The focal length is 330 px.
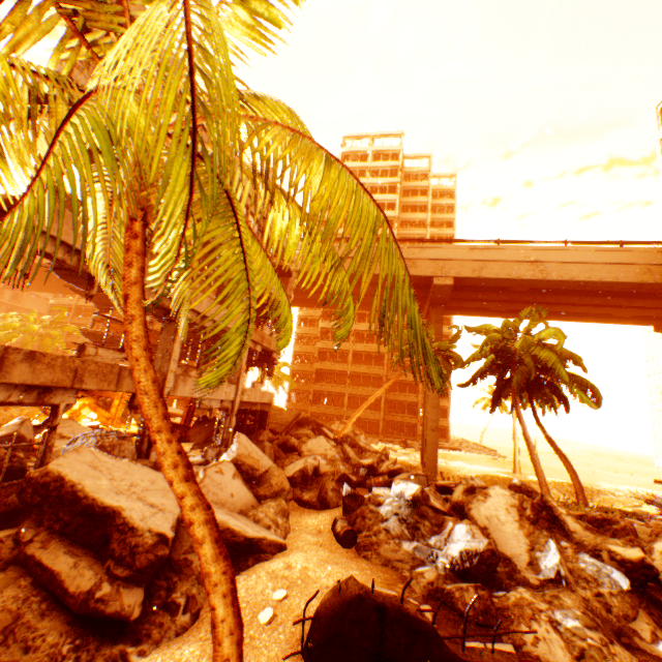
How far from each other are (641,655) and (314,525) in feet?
25.0

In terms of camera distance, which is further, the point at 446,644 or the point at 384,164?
the point at 384,164

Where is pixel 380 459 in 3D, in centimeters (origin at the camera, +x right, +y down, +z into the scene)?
(228, 597, 1535)

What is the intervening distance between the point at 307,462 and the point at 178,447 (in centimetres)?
1116

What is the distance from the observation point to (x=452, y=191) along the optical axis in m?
60.6

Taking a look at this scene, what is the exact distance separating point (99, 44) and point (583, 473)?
49.9 meters

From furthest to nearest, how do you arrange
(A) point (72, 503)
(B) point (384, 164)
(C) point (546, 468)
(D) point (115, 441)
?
(B) point (384, 164) > (C) point (546, 468) > (D) point (115, 441) > (A) point (72, 503)

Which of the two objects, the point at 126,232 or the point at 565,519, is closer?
the point at 126,232

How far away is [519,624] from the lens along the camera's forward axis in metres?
6.58

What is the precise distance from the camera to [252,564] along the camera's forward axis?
23.7ft

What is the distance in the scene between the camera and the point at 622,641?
656 cm

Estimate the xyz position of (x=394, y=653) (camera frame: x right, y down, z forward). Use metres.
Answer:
(0.97, 4.91, 5.05)

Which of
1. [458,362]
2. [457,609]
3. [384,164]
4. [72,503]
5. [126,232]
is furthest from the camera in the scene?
[384,164]

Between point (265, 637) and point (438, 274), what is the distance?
27999mm

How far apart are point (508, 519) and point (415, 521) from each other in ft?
8.82

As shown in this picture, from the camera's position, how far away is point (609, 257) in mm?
26719

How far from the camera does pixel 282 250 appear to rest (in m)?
20.5

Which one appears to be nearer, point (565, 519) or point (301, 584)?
point (301, 584)

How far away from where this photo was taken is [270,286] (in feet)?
13.4

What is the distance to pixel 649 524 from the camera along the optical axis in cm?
959

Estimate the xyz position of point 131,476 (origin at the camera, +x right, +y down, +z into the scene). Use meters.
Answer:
(-4.21, 3.08, 7.00)

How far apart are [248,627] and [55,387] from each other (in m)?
6.10

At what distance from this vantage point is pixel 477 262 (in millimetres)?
28641
